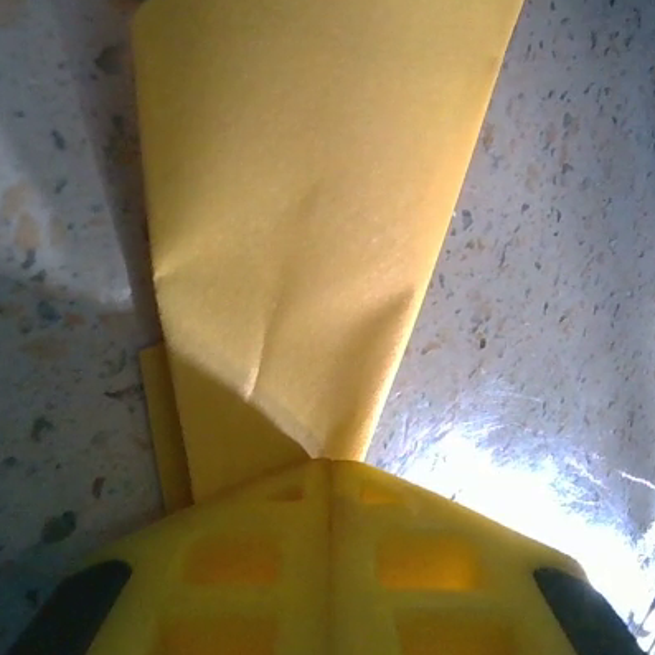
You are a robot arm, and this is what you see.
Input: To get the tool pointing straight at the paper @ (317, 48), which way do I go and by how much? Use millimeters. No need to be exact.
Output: 2 mm to the left and 61 mm up.
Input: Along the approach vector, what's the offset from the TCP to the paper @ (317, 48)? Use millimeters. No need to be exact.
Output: Around 8 mm.
